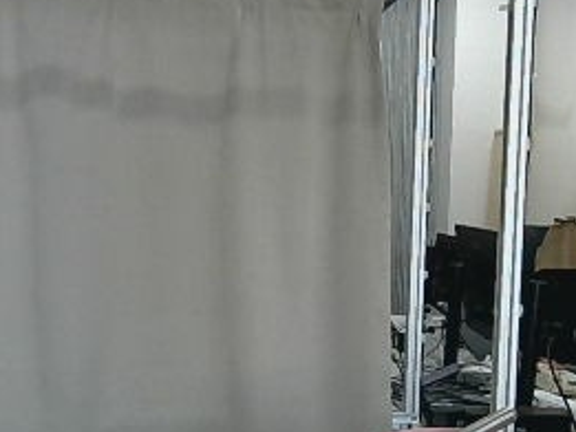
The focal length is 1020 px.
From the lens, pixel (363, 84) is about 2.07 metres away.
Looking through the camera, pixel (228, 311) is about 2.03 metres away.
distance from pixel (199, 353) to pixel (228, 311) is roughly 0.10 metres
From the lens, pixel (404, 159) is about 2.12 metres away.
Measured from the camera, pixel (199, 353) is 2.02 metres away.
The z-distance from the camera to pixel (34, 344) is 1.98 metres.
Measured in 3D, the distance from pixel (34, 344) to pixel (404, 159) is 0.82 metres.
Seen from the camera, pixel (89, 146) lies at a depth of 2.01 metres.
